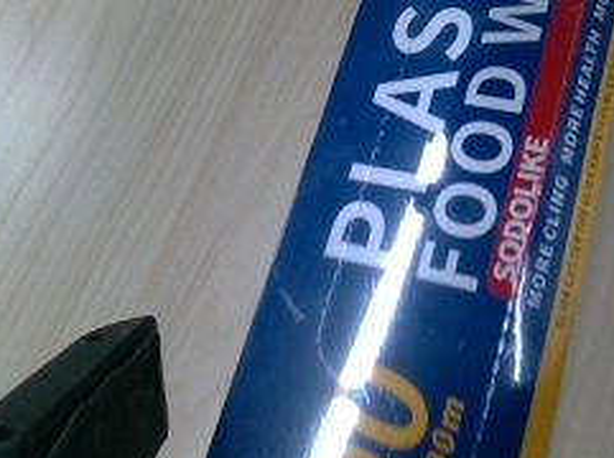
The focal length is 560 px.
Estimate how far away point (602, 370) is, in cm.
21.5
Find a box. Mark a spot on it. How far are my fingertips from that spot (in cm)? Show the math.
Where the fingertips would meet: at (393, 342), depth ≈ 11.4 cm
Box: at (406, 319), depth ≈ 8.5 cm
Forward = object depth − fingertip depth = 8.5 − 11.4 = -2.9 cm
Right of the fingertips ≈ 0.0 cm
Down from the fingertips ≈ -0.5 cm
Distance = √(forward² + right² + down²) = √((-2.9)² + 0.0² + (-0.5)²) = 2.9 cm
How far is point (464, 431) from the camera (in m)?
0.080
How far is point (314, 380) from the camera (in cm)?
8.6
